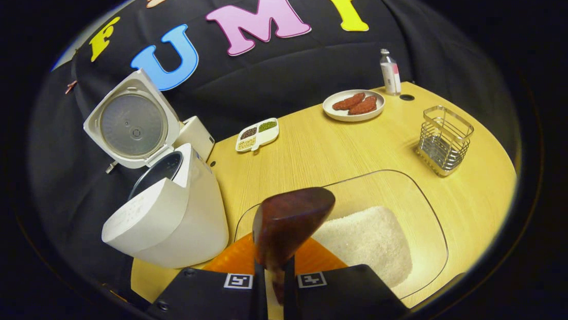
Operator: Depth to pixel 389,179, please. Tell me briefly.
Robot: 25.9 centimeters from the camera.
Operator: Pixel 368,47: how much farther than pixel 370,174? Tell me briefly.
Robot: 22.0 centimeters behind.
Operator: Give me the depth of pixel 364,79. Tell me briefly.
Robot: Depth: 61.5 centimeters.
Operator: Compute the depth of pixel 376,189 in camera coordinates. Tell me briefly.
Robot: Approximately 25.7 centimeters.
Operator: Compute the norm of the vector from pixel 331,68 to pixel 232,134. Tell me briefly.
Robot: ~56.6 centimeters
